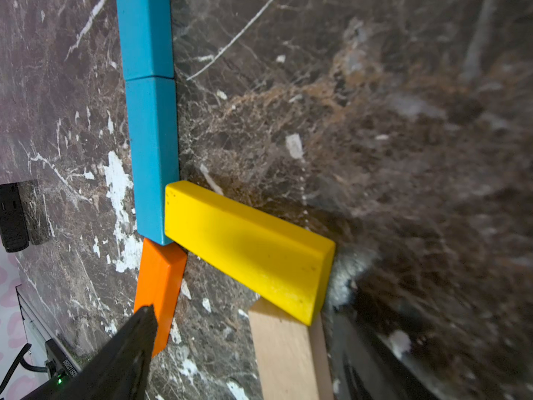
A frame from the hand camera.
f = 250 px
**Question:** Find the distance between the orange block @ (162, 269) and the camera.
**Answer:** I'd estimate 154 mm.

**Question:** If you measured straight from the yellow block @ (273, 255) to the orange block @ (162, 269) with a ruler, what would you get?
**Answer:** The distance is about 85 mm.

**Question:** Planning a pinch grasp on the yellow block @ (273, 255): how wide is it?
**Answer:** Somewhere near 32 mm.

